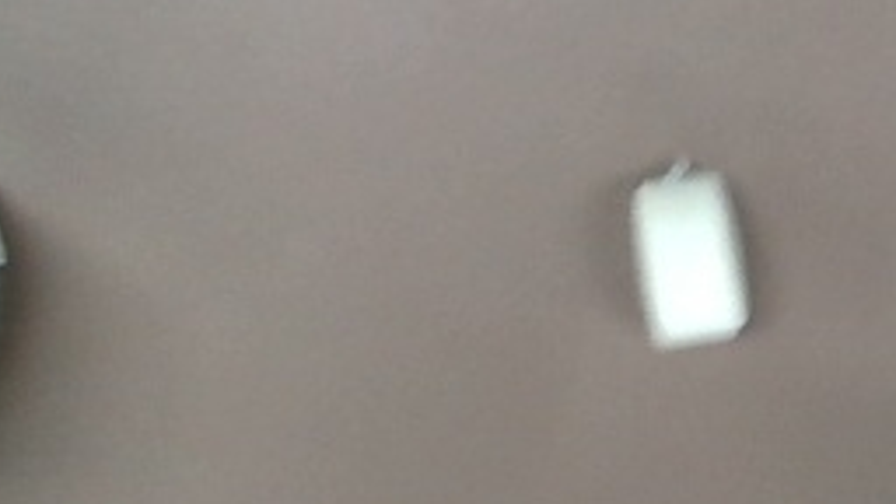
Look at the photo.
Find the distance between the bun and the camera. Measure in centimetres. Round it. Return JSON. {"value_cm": 51}
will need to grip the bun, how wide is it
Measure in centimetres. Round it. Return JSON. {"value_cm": 4}
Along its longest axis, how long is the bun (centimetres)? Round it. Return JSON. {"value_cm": 7}
